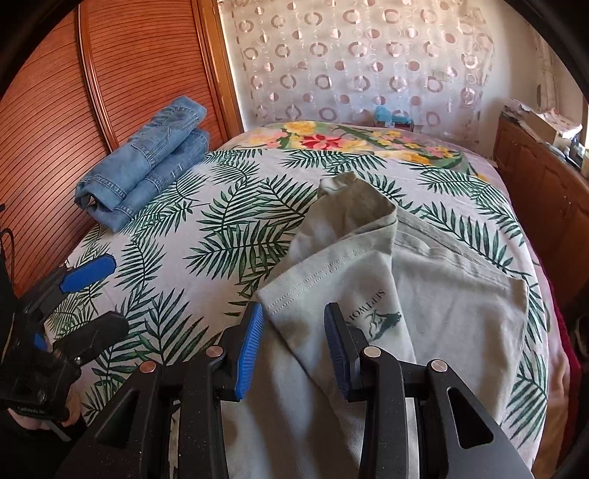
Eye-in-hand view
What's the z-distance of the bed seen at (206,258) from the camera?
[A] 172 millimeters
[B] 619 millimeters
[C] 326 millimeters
A
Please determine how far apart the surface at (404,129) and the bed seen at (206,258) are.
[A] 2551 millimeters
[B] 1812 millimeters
B
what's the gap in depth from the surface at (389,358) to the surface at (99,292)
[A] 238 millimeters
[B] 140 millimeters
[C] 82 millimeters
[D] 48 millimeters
C
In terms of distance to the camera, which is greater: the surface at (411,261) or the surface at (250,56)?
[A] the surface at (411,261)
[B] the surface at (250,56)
B
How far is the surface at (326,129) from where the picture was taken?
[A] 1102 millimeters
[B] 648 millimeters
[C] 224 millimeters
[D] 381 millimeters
A
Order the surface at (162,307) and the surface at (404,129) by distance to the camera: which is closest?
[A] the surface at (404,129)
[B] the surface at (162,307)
B
